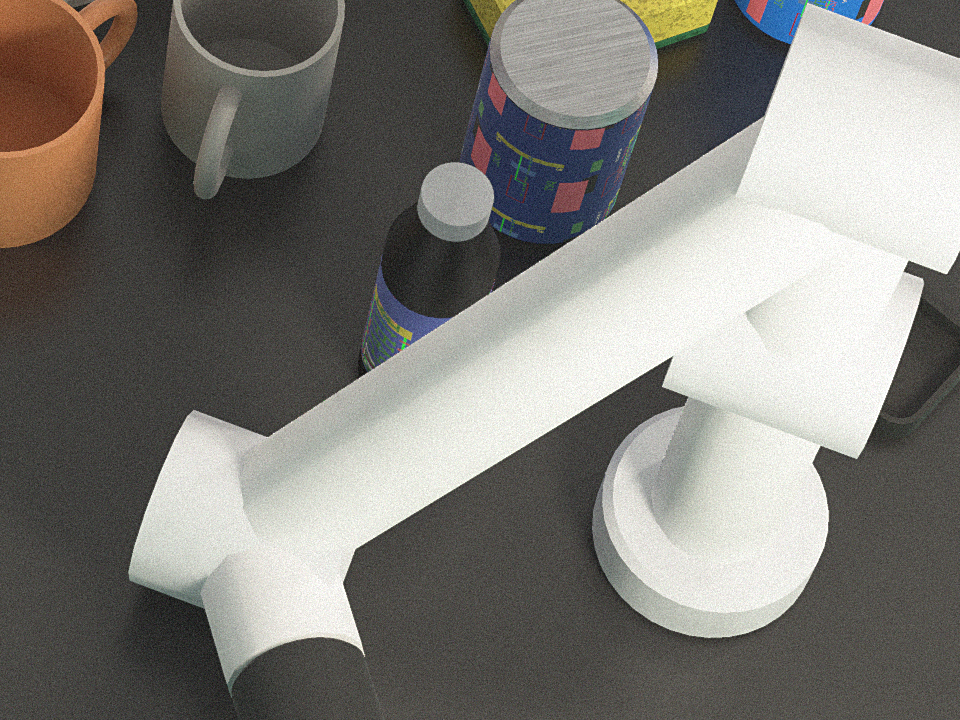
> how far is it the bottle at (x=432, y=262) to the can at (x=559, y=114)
0.10 meters.
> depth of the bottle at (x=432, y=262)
1.61 meters.
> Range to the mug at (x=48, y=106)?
1.76 meters.
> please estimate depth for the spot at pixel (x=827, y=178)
1.39 meters.
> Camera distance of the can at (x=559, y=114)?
1.67 meters.
